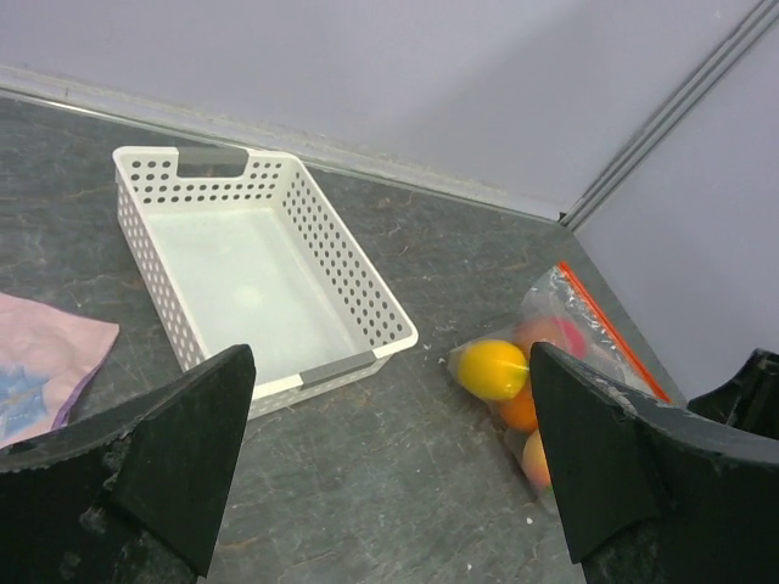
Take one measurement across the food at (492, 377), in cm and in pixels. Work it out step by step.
Actual size ≈ 6.6 cm
Edge pixels: (492, 340), (492, 399)
Size in pixels = 399 − 340 = 59 px
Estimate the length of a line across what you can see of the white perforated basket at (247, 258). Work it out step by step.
Actual size ≈ 21.2 cm
Edge pixels: (154, 300), (339, 221)
Size in pixels = √((339 − 154)² + (300 − 221)²) = 201 px
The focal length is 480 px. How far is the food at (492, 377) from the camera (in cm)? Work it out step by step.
Depth = focal length × actual size ÷ size in pixels = 480 × 6.6 ÷ 59 = 53.7 cm
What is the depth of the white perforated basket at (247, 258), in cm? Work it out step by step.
Depth = focal length × actual size ÷ size in pixels = 480 × 21.2 ÷ 201 = 50.6 cm
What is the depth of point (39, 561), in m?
0.062
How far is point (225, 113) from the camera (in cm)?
68.6
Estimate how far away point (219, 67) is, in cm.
63.3
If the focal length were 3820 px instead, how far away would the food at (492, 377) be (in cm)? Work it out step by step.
Depth = focal length × actual size ÷ size in pixels = 3820 × 6.6 ÷ 59 = 427.3 cm
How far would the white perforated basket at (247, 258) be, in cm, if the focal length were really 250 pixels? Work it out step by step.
Depth = focal length × actual size ÷ size in pixels = 250 × 21.2 ÷ 201 = 26.4 cm
